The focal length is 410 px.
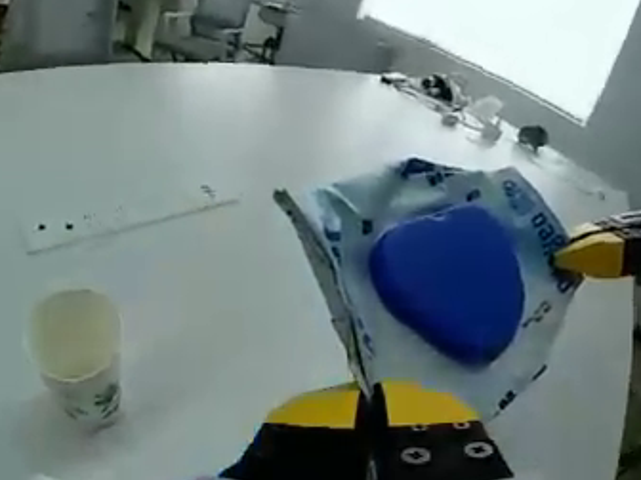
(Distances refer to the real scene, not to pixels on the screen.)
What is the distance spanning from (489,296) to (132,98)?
73.8cm

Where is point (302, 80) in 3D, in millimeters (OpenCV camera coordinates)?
(-61, -463, 1115)

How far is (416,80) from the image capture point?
1643mm

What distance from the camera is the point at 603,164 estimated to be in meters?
1.78

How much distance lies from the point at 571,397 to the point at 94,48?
1.64 m

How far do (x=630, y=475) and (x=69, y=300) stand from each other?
184.8 centimetres

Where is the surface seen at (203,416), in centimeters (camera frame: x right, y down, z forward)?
(-9.1, 13.3, 27.6)

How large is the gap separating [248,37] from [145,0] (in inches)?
38.52

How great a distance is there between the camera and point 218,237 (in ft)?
1.48

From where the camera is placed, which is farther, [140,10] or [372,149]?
[140,10]

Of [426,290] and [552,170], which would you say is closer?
[426,290]

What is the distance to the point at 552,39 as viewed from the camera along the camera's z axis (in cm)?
179.2

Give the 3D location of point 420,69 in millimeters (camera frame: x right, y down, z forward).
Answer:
(633, -1106, 2384)

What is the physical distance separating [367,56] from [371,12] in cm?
33.7

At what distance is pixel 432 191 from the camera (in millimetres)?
196

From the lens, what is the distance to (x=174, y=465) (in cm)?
23.6

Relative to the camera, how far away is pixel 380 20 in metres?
2.47

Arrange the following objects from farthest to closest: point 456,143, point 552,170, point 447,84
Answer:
point 447,84, point 552,170, point 456,143

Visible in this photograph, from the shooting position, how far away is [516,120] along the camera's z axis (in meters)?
2.06

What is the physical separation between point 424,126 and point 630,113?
57.57 inches

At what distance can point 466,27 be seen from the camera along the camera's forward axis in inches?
83.32

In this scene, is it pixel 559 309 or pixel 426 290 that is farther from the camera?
pixel 559 309

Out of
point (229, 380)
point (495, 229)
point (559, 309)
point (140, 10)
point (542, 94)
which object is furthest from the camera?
point (140, 10)
